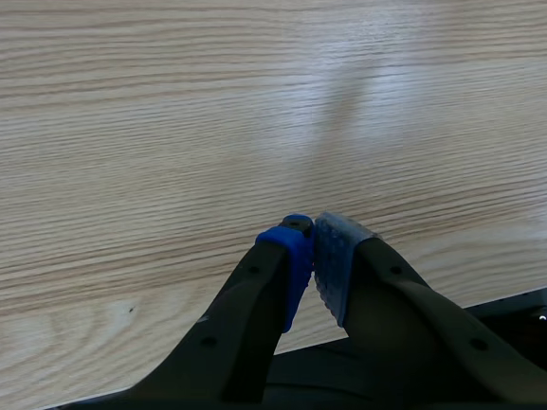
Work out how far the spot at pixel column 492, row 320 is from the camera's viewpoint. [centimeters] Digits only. 17.0
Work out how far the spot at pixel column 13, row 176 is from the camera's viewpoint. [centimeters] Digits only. 16.0
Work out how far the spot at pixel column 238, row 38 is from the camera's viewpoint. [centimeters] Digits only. 18.7
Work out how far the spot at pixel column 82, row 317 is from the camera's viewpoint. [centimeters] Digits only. 15.0
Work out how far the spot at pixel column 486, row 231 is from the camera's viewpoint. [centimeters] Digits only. 17.9
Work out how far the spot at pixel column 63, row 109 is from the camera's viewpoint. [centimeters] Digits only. 16.9
